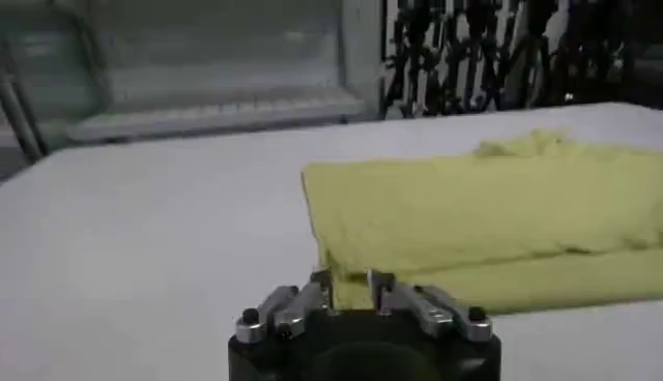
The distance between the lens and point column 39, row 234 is 36.8 cm.
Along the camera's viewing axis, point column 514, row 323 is 24.0 cm out.
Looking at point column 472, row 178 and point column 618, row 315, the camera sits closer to point column 618, row 315.
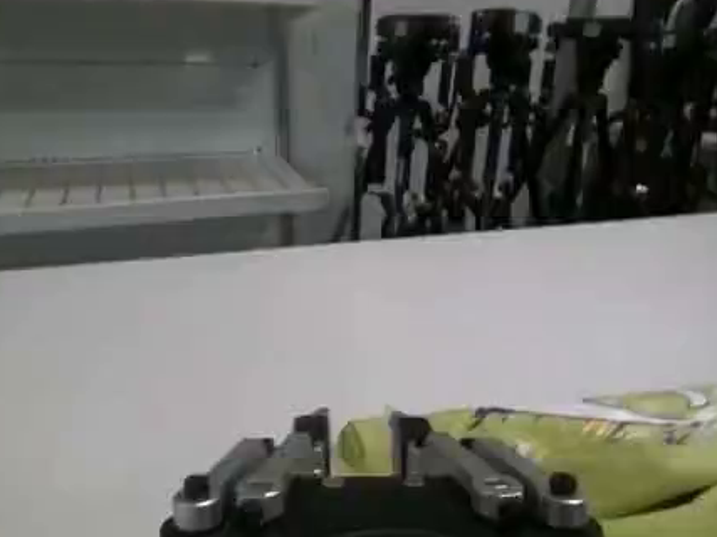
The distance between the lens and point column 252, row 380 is 36.9 cm.
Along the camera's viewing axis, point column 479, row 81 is 142.7 cm out.
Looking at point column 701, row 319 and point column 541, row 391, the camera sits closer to point column 541, row 391.
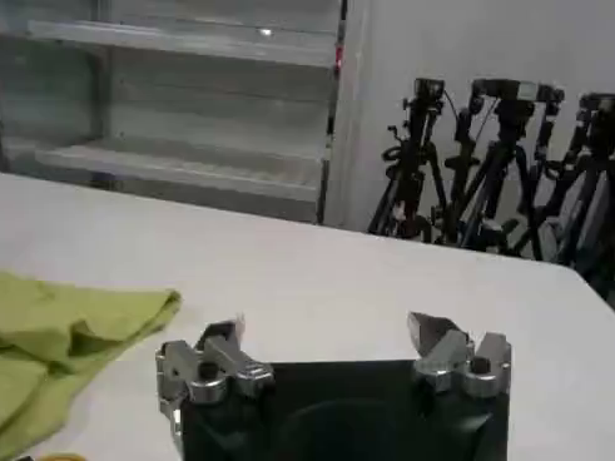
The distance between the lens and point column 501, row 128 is 123.0 cm.
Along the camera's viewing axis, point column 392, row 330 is 43.9 cm out.
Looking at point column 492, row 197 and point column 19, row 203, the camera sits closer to point column 19, row 203.
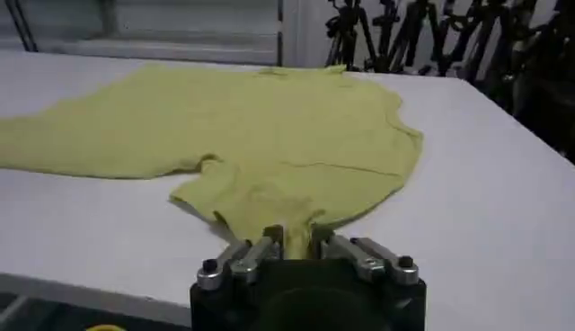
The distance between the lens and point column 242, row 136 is 37.2 cm.
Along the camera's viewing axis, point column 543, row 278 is 19.4 cm out.
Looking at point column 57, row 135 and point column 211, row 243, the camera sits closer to point column 211, row 243.
